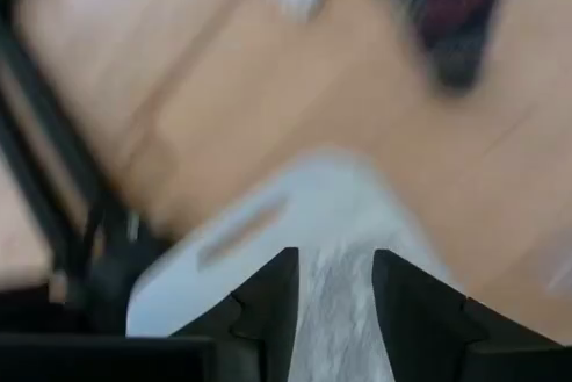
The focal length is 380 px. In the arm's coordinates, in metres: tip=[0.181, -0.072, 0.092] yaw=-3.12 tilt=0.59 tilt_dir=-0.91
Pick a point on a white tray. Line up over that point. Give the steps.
White tray: pixel (240, 231)
Where the gripper would land: (391, 253)
Offset right in the image ≈ -0.098 m
Offset up in the image ≈ 0.014 m
Image right, in the arm's axes = (cos(yaw), sin(yaw)) = (cos(-3.12), sin(-3.12)) = (-1.000, -0.022)
Image up, in the arm's axes = (-sin(yaw), cos(yaw)) = (0.022, -1.000)
Move = offset right × image right + offset up × image up = -0.098 × (-1.000, -0.022) + 0.014 × (0.022, -1.000) = (0.098, -0.012) m
Target = tip + move = (0.181, -0.072) + (0.098, -0.012) = (0.279, -0.084) m
Distance to move = √(0.098² + (-0.012)²) = 0.099 m
Lined up to begin with (within 0.02 m)? 0.099 ≥ 0.02, so no
